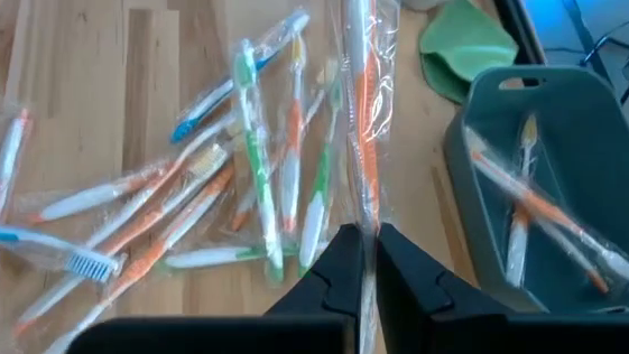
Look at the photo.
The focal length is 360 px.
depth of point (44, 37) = 0.32m
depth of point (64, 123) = 0.30m
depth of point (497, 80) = 0.30m
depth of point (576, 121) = 0.33m
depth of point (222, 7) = 0.36m
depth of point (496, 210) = 0.32m
